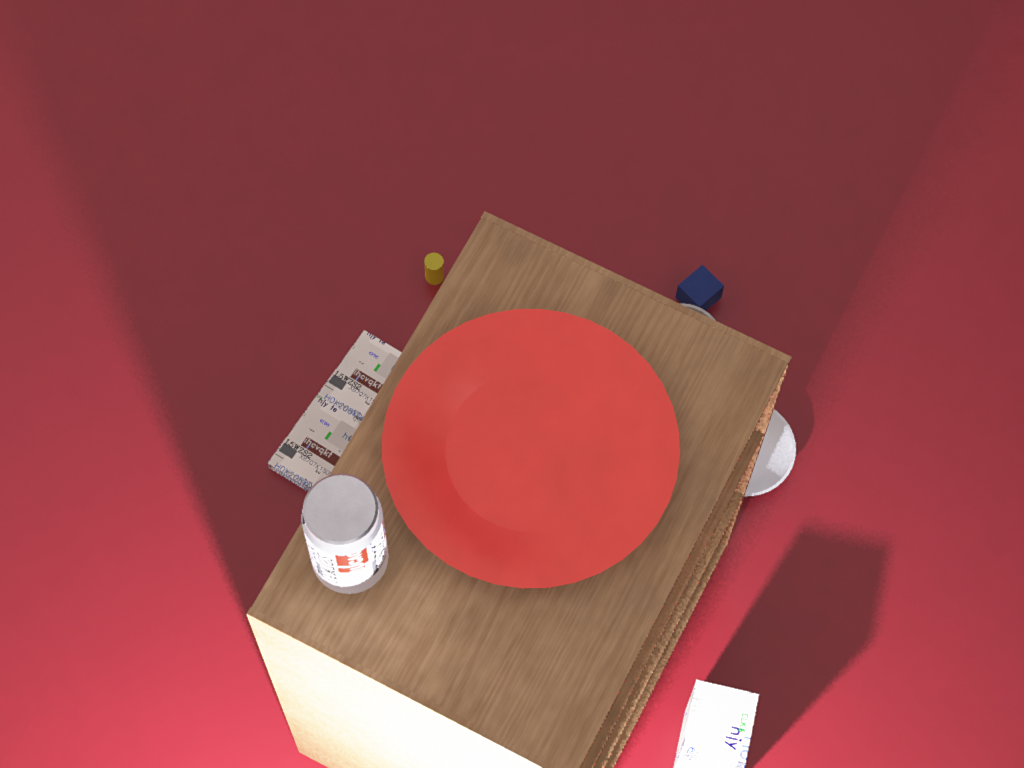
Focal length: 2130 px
Query: For this image, determine the depth of the cylinder located at (x=434, y=268). (in m)
Result: The cylinder located at (x=434, y=268) appears at a camera distance of 2.36 metres.
Query: I'm trying to figure out if the jar located at (x=345, y=533) or the box located at (x=716, y=727) is closer to the camera. Which?
Result: Measured from the camera, the closer of the jar located at (x=345, y=533) and the box located at (x=716, y=727) is the jar.
Query: Camera distance of the surface at (x=597, y=117) (m)?
Result: The range from the camera to the surface at (x=597, y=117) is 2.48 metres.
Query: What's the camera depth reading for the surface at (x=564, y=70) (m)?
Result: From the viewpoint of this photo, the surface at (x=564, y=70) is 2.51 metres away.
Query: Range to the surface at (x=717, y=311) (m)?
Result: From the look of it, the surface at (x=717, y=311) is 2.39 metres from the camera.
Query: camera to the block located at (x=700, y=289) distance pls
(in m)
Result: The block located at (x=700, y=289) is at a depth of 2.36 metres.
Query: Estimate the camera's range to the surface at (x=759, y=329). (in m)
Result: In camera coordinates, the surface at (x=759, y=329) has a depth of 2.38 metres.
